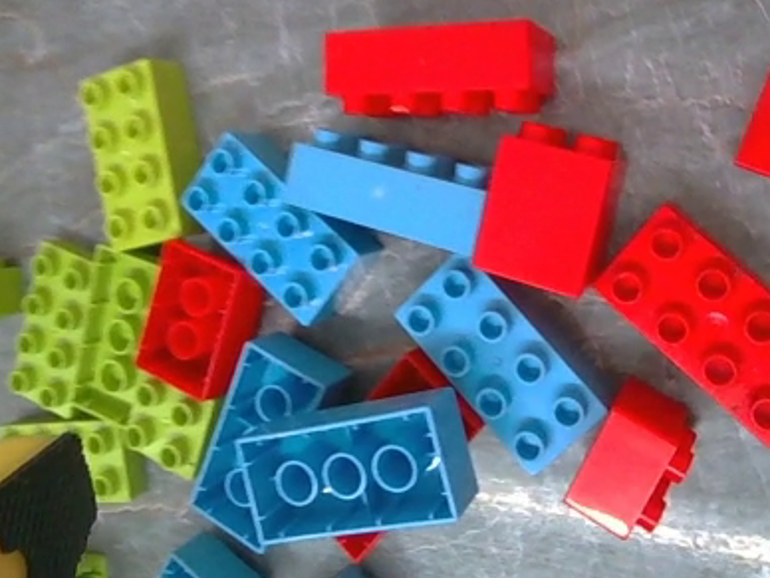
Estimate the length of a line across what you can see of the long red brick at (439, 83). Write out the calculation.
Actual span ≈ 2.8 cm
Edge pixels: (437, 23), (441, 117)
Apparent span = sqrt((441 - 437)^2 + (117 - 23)^2) = 94 px
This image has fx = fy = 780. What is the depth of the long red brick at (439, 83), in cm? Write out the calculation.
Distance from the camera = focal length * actual span / apparent span = 780 * 2.8 / 94 = 23.2 cm
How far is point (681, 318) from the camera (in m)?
0.207
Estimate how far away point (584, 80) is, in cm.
23.8
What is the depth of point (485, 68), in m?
0.215
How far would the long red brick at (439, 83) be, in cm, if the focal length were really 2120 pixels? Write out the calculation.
Distance from the camera = focal length * actual span / apparent span = 2120 * 2.8 / 94 = 63.1 cm
